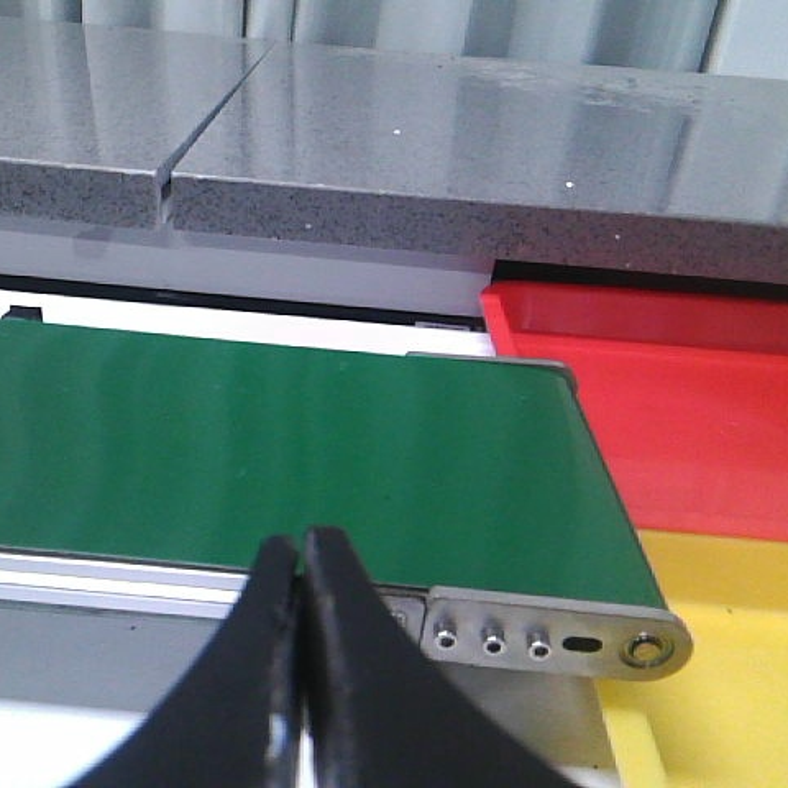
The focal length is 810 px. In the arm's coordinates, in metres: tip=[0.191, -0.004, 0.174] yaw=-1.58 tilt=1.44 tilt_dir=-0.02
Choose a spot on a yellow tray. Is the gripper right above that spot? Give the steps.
Yellow tray: pixel (739, 718)
Where the gripper would land: below the image
Error right in the image ≈ 0.164 m
Error up in the image ≈ 0.117 m
Image right, in the arm's axes = (cos(yaw), sin(yaw)) = (cos(-1.58), sin(-1.58)) = (-0.009, -1.000)
Image up, in the arm's axes = (-sin(yaw), cos(yaw)) = (1.000, -0.009)
Move = error right · image right + error up · image up = 0.164 · (-0.009, -1.000) + 0.117 · (1.000, -0.009) = (0.116, -0.165) m
Target = tip + move = (0.191, -0.004) + (0.116, -0.165) = (0.307, -0.169) m
Distance to move = √(0.116² + (-0.165)²) = 0.202 m
Lined up (within 0.02 m)? 0.202 ≥ 0.02, so no
